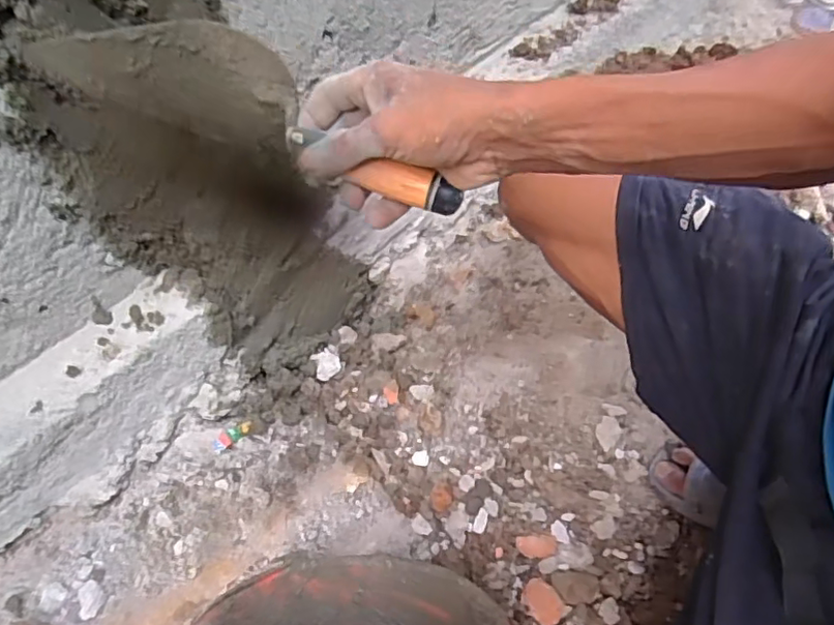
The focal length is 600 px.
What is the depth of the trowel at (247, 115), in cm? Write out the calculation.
Endpoints: (22, 48), (461, 202)
Physical size ≈ 31.9 cm
Size in the image = √((461 − 22)² + (202 − 48)²) = 465 px
Depth = focal length × physical size / size in the image = 600 × 31.9 / 465 = 41.2 cm
